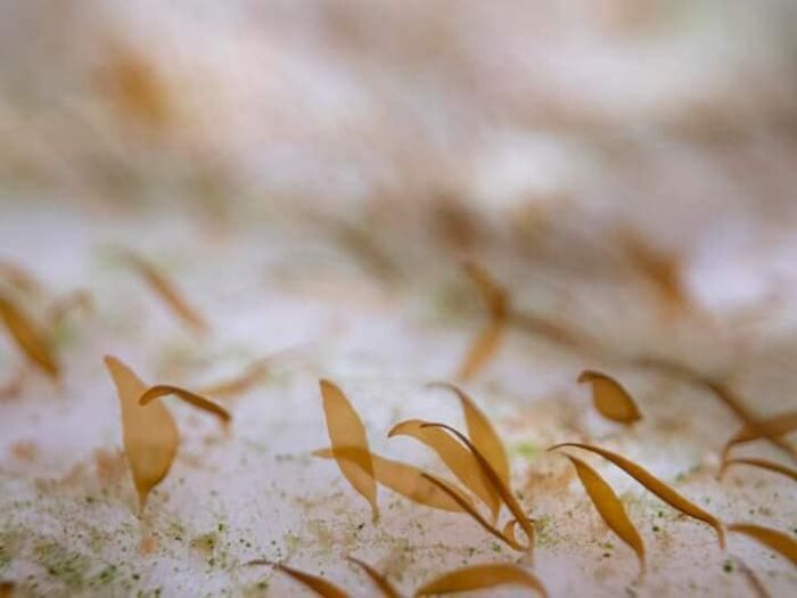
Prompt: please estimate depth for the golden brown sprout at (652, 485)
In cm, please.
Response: 9.8 cm

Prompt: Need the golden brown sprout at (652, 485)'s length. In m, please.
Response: 0.011 m

